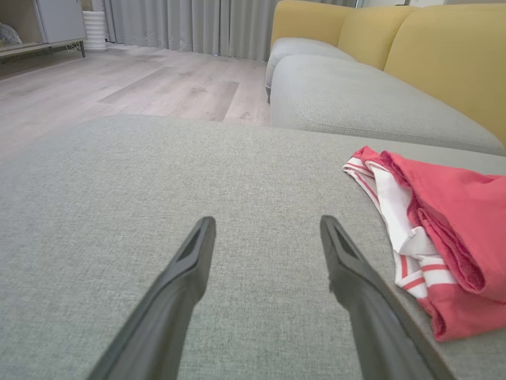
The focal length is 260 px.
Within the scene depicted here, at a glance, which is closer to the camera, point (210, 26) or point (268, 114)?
point (268, 114)

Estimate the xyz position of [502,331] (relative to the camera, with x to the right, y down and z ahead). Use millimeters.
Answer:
(157, 89, 147)

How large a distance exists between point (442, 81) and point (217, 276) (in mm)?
1172

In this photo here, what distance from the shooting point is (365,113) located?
0.611 meters

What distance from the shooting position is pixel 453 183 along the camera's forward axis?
213 millimetres

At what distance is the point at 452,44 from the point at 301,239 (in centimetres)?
116.5

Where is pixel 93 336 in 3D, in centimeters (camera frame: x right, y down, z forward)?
(-8.4, 7.7, 13.6)

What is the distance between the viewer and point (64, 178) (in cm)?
25.3

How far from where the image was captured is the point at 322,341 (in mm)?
140

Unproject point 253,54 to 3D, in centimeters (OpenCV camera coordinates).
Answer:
(1.7, -171.8, 340.1)

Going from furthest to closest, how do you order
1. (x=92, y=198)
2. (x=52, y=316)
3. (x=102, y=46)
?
1. (x=102, y=46)
2. (x=92, y=198)
3. (x=52, y=316)

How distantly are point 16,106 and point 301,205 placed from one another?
5.737 ft

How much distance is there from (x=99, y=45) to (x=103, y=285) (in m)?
3.384

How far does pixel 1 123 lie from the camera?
1197mm

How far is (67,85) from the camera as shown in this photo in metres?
1.758

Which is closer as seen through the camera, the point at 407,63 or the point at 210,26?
the point at 407,63

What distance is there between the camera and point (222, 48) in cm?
337.7

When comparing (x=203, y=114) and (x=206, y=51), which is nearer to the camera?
(x=203, y=114)

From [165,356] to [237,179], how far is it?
20.5cm

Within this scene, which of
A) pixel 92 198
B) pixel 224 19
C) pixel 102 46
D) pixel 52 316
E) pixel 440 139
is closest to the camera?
pixel 52 316

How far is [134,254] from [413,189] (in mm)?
213

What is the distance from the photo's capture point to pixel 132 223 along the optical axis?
203 millimetres

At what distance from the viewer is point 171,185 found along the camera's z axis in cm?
24.6
